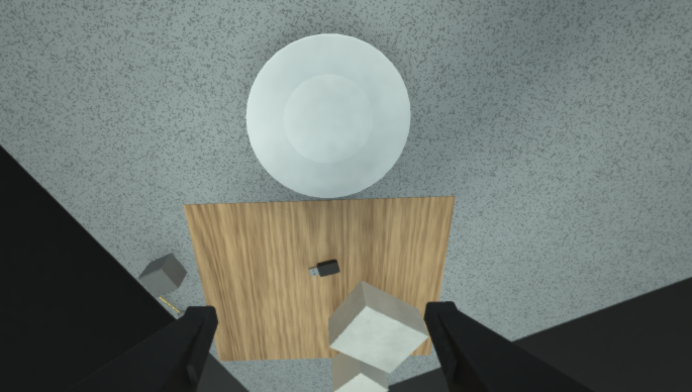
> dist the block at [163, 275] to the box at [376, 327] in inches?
Approximately 10.6 inches
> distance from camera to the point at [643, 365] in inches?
Approximately 78.0 inches
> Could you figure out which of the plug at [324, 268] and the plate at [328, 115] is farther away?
The plug
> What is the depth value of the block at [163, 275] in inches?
Approximately 15.0 inches
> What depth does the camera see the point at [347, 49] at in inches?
Approximately 12.3 inches
